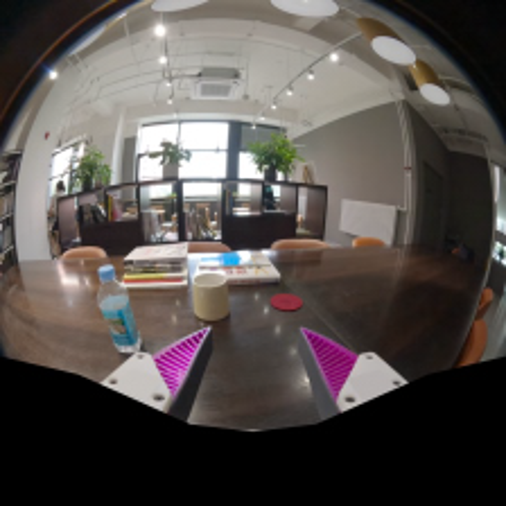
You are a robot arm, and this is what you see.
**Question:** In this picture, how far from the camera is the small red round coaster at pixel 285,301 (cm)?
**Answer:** ~52.5 cm

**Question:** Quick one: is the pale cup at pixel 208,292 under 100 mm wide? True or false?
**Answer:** True

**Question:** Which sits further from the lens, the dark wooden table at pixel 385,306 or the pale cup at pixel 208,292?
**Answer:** The dark wooden table

